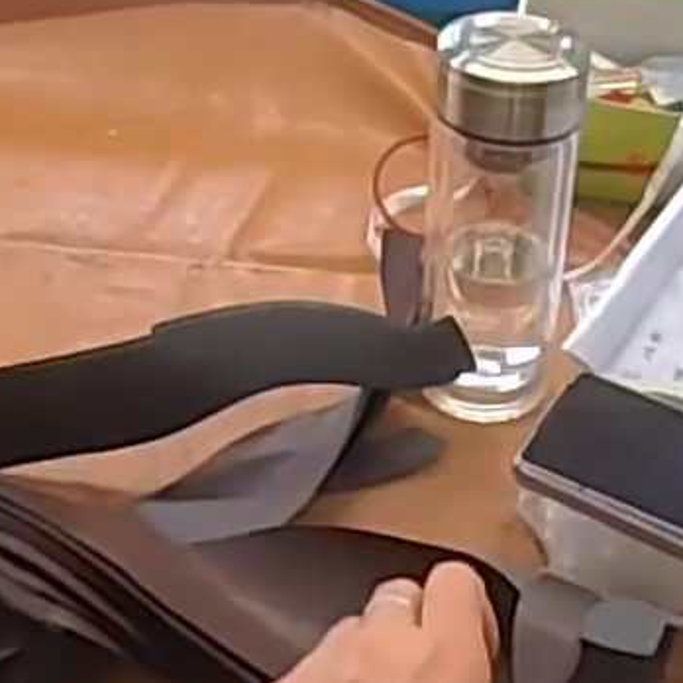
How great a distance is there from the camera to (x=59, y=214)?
82.5 centimetres

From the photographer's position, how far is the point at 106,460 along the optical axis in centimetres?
61.4

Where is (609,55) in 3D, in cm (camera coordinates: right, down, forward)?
(20.0, -21.4, 92.8)

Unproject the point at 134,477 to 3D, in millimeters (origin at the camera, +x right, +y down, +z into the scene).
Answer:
(-93, 61, 609)

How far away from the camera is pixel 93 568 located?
1.685 ft

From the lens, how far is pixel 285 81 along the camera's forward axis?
36.46 inches

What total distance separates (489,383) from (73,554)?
8.51 inches

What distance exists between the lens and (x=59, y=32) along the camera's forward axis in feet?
3.152

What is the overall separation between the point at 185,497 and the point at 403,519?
100mm

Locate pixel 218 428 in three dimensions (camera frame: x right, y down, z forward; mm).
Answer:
(-58, 41, 638)

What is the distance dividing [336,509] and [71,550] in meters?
0.125

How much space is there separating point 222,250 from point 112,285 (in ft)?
0.300

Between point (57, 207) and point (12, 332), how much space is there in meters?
0.145

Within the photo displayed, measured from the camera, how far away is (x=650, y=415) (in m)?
0.560

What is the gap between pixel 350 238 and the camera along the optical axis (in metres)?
0.817

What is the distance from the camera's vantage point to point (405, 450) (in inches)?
24.75

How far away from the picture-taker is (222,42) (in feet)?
3.084
